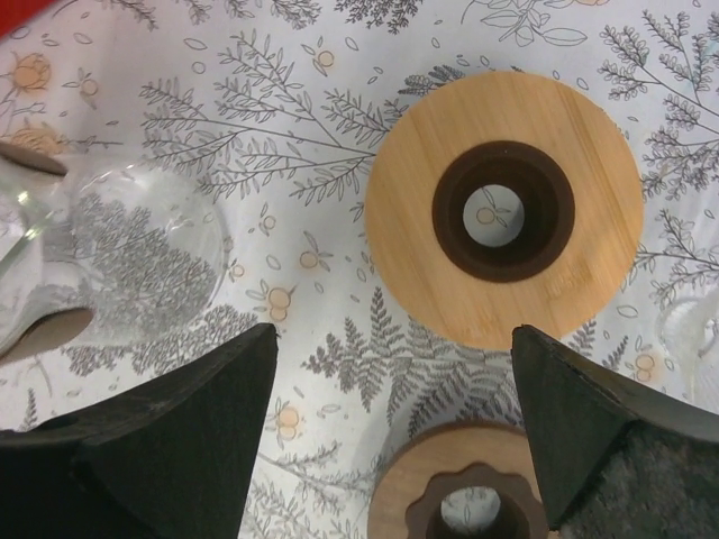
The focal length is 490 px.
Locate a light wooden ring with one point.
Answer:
(578, 180)

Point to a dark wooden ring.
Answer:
(409, 494)

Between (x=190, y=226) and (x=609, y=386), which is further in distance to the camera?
(x=190, y=226)

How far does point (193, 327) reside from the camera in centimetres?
24.8

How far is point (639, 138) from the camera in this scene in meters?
0.221

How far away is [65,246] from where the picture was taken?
0.830ft

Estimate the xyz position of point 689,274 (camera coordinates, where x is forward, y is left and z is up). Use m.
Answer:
(0.221, -0.159, -0.002)

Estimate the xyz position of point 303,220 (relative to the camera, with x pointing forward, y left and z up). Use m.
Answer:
(0.240, 0.027, 0.024)

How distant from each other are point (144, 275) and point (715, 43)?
0.297 m

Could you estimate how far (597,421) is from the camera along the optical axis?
0.082 metres

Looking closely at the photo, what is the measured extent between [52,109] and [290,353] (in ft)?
0.552

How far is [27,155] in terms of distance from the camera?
0.497ft

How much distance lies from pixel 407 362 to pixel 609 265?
10.3 cm

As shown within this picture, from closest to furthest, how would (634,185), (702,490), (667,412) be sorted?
1. (702,490)
2. (667,412)
3. (634,185)

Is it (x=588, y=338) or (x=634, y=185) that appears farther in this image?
(x=588, y=338)

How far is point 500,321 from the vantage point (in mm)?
207

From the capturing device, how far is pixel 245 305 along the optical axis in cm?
24.5

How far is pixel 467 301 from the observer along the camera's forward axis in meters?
0.208

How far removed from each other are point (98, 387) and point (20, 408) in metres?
0.043
